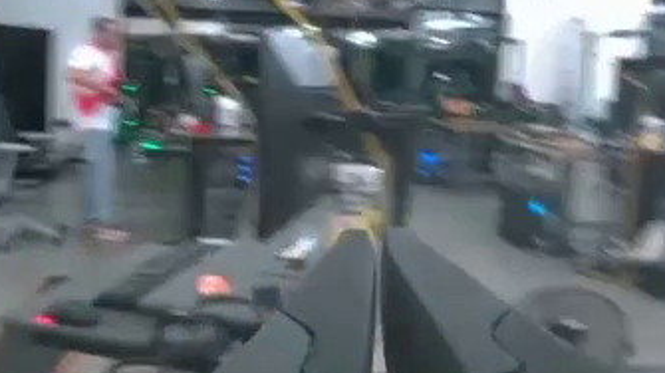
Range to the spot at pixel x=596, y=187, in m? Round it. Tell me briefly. The distance from the camera to the spot at pixel x=596, y=187 is 5.1 m.
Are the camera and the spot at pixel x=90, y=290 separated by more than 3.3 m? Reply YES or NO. NO
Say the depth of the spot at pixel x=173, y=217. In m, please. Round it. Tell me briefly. Seen from the camera, the spot at pixel x=173, y=217 lies at a depth of 4.7 m.
